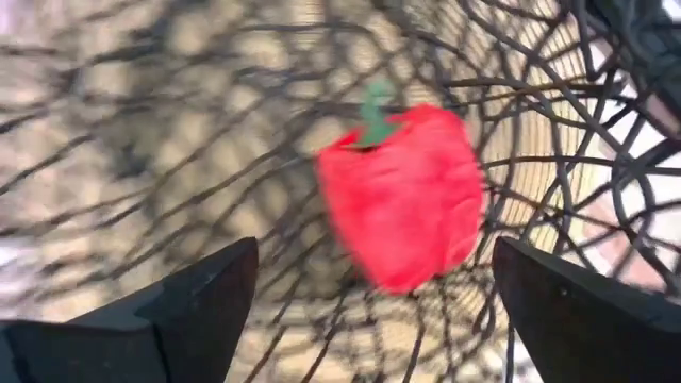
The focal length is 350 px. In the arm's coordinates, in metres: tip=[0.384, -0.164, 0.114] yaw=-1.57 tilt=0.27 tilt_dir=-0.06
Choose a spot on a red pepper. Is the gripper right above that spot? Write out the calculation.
Red pepper: pixel (402, 198)
Where the gripper would land: (363, 224)
Gap right in the picture ≈ 0.018 m
Gap up in the picture ≈ 0.012 m
Picture right, in the arm's axes = (cos(yaw), sin(yaw)) = (cos(-1.57), sin(-1.57)) = (0.001, -1.000)
Picture up, in the arm's axes = (-sin(yaw), cos(yaw)) = (1.000, 0.001)
Move = gap right × picture right + gap up × picture up = 0.018 × (0.001, -1.000) + 0.012 × (1.000, 0.001) = (0.012, -0.018) m
Goal = tip + move = (0.384, -0.164) + (0.012, -0.018) = (0.396, -0.182) m
Distance to move = √(0.012² + (-0.018)²) = 0.022 m
Lined up (within 0.02 m)? 0.022 ≥ 0.02, so no
